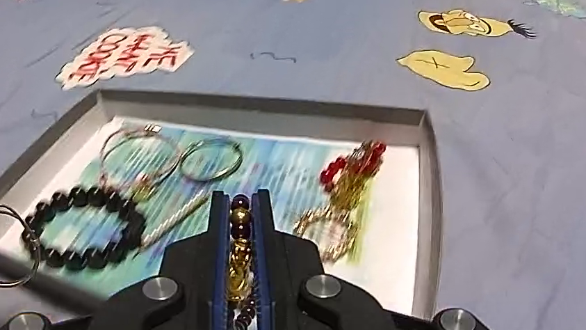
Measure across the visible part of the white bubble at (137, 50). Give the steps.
Actual size ≈ 15.4 cm
Endpoints: (65, 63), (188, 42)
Apparent size = √((188 - 65)² + (63 - 42)²) = 125 px
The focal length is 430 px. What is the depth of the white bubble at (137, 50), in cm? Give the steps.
Depth = focal length · actual size / apparent size = 430 · 15.4 / 125 = 53.0 cm
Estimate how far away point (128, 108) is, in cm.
38.3
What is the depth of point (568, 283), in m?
0.182
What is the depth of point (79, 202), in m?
0.298
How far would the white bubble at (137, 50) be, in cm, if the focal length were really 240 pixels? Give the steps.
Depth = focal length · actual size / apparent size = 240 · 15.4 / 125 = 29.6 cm
